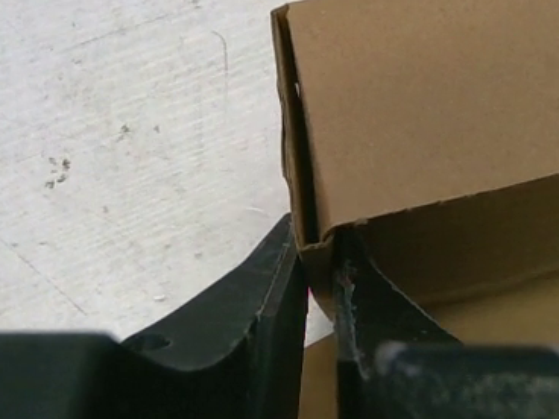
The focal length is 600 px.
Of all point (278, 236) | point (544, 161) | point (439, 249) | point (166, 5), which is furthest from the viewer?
point (166, 5)

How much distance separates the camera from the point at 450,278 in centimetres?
18.3

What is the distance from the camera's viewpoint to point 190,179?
0.21 meters

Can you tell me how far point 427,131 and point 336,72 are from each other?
0.073ft

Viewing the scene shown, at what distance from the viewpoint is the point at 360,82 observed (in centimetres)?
11.5

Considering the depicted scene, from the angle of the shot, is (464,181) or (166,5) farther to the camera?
(166,5)

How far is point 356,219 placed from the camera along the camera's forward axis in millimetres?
106

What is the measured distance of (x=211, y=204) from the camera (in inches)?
8.08

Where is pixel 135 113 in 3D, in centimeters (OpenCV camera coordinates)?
(-5.1, -3.5, 22.0)

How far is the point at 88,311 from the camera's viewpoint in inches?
7.92

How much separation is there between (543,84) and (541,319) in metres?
0.09

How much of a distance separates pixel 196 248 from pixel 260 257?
0.09 meters

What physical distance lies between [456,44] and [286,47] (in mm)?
37

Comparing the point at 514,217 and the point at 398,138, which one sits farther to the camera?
the point at 514,217

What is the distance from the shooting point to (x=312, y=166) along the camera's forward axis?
0.12m

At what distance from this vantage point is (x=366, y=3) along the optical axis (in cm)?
12.4

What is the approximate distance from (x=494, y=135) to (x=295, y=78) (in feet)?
0.14

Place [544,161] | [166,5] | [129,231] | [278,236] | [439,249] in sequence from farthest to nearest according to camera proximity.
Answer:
[166,5] > [129,231] > [439,249] > [278,236] > [544,161]

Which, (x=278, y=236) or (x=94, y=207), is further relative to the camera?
(x=94, y=207)

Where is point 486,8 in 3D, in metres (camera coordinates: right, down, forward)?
(0.043, -0.042, 0.119)

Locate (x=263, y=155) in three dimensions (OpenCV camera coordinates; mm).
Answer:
(-5, -19, 208)

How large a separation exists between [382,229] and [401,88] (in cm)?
8.2

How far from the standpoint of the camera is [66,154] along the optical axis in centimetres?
21.9
